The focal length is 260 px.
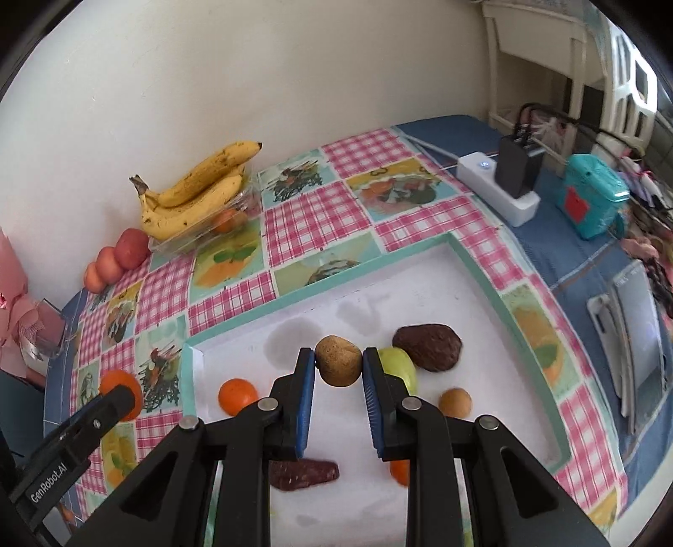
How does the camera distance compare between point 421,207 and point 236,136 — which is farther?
point 236,136

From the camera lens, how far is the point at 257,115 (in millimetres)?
344

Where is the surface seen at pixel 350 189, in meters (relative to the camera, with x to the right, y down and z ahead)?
(0.020, -0.134, 0.329)

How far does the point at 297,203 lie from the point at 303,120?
0.171 metres

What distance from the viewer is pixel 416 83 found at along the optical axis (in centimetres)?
34.6

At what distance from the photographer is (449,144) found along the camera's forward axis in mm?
343

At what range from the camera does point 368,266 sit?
0.227 meters

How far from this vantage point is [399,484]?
0.149 meters

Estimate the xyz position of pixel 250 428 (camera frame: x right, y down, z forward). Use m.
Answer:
(-0.024, 0.040, 0.064)

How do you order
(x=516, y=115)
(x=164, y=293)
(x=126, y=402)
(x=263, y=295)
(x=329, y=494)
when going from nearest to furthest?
(x=126, y=402)
(x=329, y=494)
(x=263, y=295)
(x=164, y=293)
(x=516, y=115)

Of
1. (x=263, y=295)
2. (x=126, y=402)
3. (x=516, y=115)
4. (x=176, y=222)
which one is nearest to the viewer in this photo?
(x=126, y=402)

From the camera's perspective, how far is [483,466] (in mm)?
48

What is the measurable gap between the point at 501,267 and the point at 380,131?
0.322 metres

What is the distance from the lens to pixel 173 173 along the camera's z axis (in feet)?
1.206

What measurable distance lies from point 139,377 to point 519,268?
477mm

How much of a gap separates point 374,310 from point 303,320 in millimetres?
68

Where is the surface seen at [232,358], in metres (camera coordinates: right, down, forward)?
(-0.104, 0.070, 0.239)

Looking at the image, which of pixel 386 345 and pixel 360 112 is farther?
pixel 360 112

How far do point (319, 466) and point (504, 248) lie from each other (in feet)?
0.864

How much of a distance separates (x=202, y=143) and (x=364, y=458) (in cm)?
49.1

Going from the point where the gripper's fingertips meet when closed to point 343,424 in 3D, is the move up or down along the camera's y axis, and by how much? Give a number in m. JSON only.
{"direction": "down", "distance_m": 0.070}

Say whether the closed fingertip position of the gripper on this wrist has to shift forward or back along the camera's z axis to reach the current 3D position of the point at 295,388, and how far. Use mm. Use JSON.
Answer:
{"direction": "back", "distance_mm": 42}

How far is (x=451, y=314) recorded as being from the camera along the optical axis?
20.8 cm

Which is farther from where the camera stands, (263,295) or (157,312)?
(157,312)

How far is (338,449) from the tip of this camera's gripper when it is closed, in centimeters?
10.0

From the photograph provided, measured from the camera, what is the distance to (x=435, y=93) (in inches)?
14.29

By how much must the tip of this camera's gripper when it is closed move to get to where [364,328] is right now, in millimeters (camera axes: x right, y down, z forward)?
(25, -2, 93)
